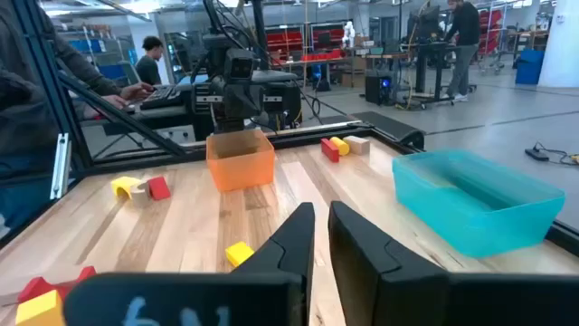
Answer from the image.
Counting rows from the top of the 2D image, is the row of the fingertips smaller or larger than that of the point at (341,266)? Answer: smaller
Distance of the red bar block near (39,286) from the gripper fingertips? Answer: about 374 millimetres
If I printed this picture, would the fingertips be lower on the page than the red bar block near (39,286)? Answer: no
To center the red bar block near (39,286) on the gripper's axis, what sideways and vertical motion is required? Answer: left 289 millimetres, down 179 millimetres
